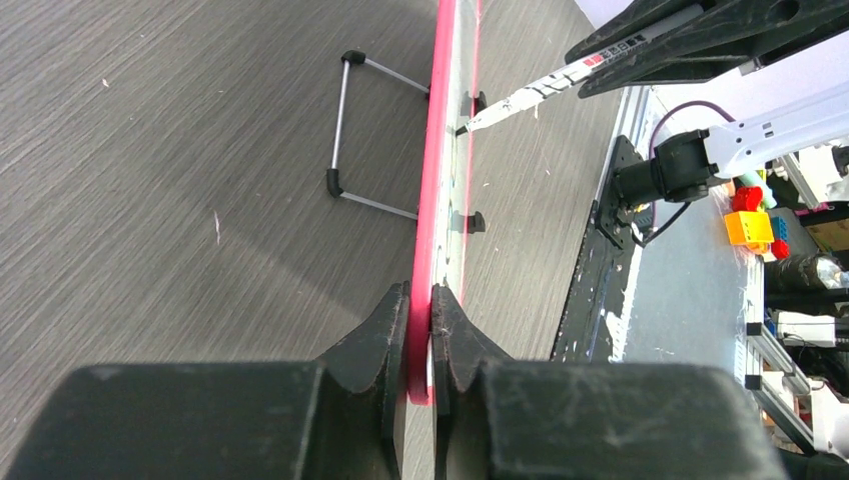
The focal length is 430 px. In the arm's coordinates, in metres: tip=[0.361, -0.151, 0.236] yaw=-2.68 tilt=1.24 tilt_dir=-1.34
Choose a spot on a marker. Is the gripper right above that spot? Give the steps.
Marker: at (576, 72)
Where the gripper would land: (257, 337)
Gap right in the image ~ 0.071 m
Gap up in the image ~ 0.107 m
Image right, in the arm's axes = (cos(yaw), sin(yaw)) = (cos(-2.68), sin(-2.68)) = (-0.895, -0.445)
Image up, in the arm's axes = (-sin(yaw), cos(yaw)) = (0.445, -0.895)
Move = gap right * image right + gap up * image up = 0.071 * (-0.895, -0.445) + 0.107 * (0.445, -0.895) = (-0.016, -0.127) m
Target = tip + move = (0.361, -0.151) + (-0.016, -0.127) = (0.345, -0.278) m
Distance to move = sqrt((-0.016)**2 + (-0.127)**2) = 0.128 m
Lined up (within 0.02 m)? 0.128 >= 0.02, so no
